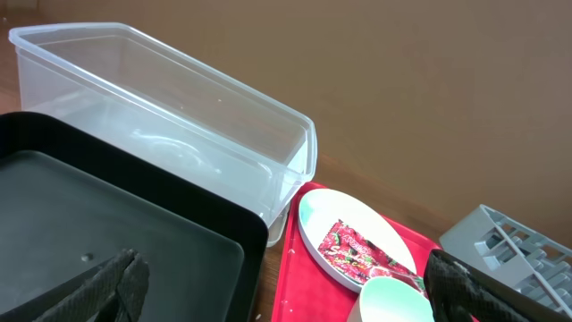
From the camera's viewpoint, the farther of the point at [447, 137] and the point at [117, 251] is the point at [447, 137].
A string stretched from the point at [117, 251] to the point at [155, 101] would measure 28 cm.
Along the camera's viewing axis, the point at [38, 156] is 29 cm out.
The point at [303, 207] lies at a distance from the point at [471, 129] of about 42 cm.
Along the camera's viewing axis, the point at [471, 129] is 59 cm out.
The point at [155, 101] lies at roughly 46 cm from the camera.
Measured in 3D, the distance from the point at [447, 137] to the point at [38, 156] is 66 cm.
Measured from the camera, the farther of the point at [57, 128] and the point at [303, 207] is the point at [303, 207].
